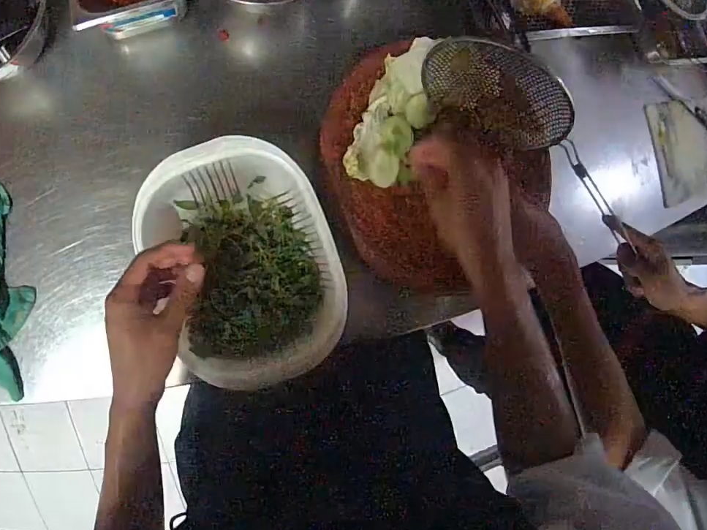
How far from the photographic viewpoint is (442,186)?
0.402 m

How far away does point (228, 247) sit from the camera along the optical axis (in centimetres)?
50.5

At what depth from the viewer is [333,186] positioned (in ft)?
1.685

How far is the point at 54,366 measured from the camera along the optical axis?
1.585ft

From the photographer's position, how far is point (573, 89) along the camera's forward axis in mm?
762

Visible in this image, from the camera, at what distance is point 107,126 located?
511 millimetres

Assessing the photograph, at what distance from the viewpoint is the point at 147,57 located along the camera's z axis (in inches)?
19.85

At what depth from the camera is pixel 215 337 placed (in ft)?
1.543

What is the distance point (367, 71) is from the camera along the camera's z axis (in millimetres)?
543
